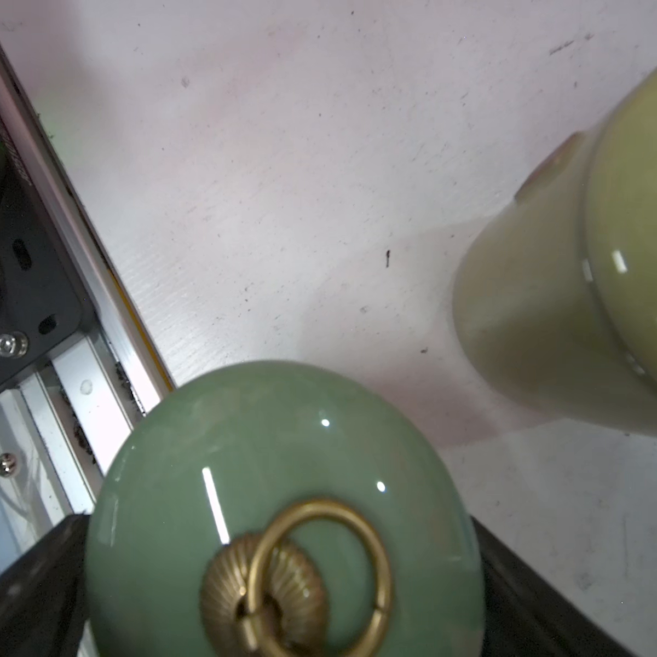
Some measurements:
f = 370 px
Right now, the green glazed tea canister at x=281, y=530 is 4.1 cm from the gripper tips.
